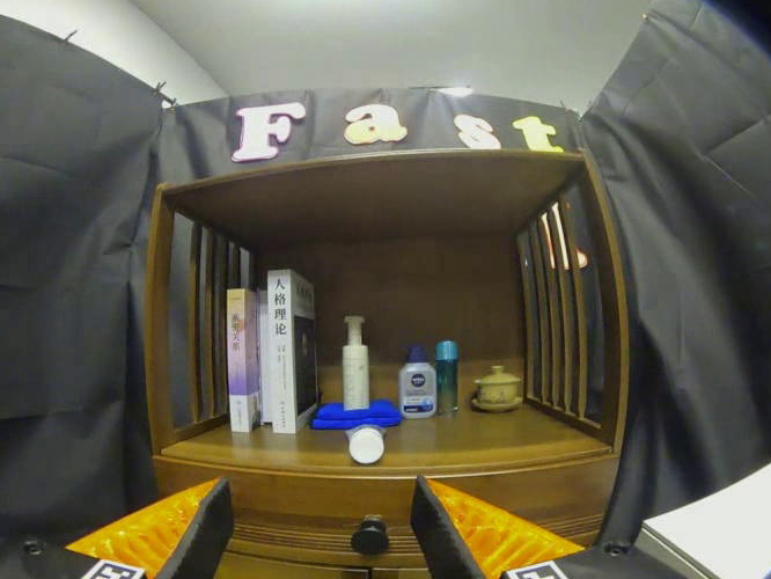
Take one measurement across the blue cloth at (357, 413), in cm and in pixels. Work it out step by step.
Real size ≈ 13.8 cm
Edge pixels: (313, 416), (399, 412)
Apparent size = √((399 - 313)² + (416 - 412)²) = 86 px
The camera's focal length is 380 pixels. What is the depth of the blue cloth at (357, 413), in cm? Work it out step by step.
Depth = focal length × real size / apparent size = 380 × 13.8 / 86 = 61.0 cm
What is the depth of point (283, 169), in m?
0.437
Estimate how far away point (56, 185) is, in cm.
75.8
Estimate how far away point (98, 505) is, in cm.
75.7
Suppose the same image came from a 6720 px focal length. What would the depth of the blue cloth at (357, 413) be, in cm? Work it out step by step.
Depth = focal length × real size / apparent size = 6720 × 13.8 / 86 = 1078.3 cm
